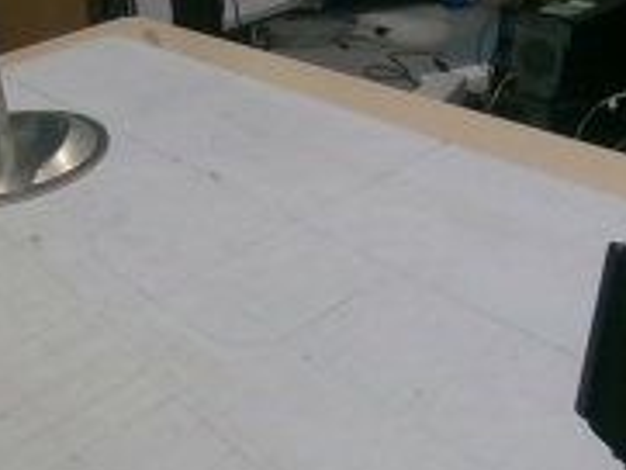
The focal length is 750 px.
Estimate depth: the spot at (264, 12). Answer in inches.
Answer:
Roughly 110.0 inches from the viewpoint.
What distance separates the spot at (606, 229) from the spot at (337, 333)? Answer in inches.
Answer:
It's about 6.1 inches.
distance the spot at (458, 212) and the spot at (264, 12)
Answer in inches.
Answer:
I'd say 99.0 inches.
